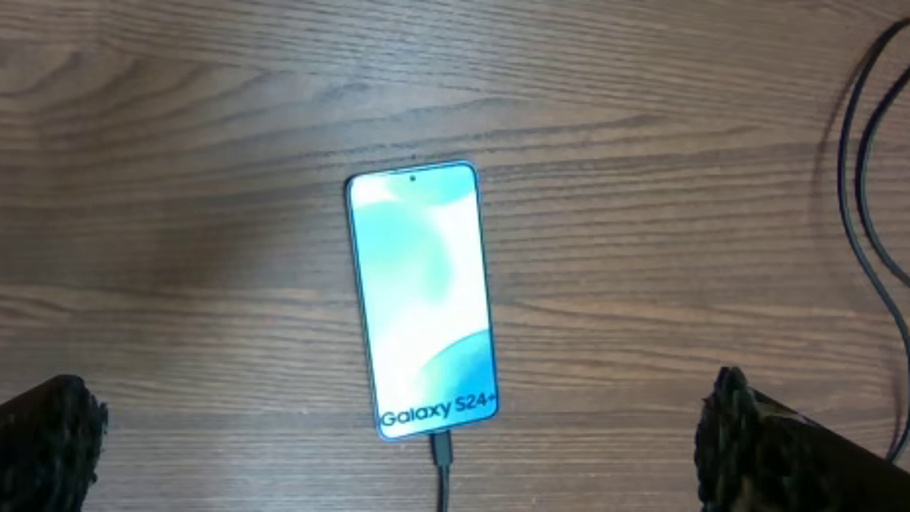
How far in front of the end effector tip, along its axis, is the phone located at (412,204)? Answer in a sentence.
In the pointing direction, the distance still to close between the jaws and the phone is 24.9 centimetres.
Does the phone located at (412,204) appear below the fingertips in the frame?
No.
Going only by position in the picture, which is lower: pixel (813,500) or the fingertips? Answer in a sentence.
Pixel (813,500) is lower in the picture.
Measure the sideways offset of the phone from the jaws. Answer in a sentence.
The lateral move that lines the hand up with the phone is 0.4 centimetres right.
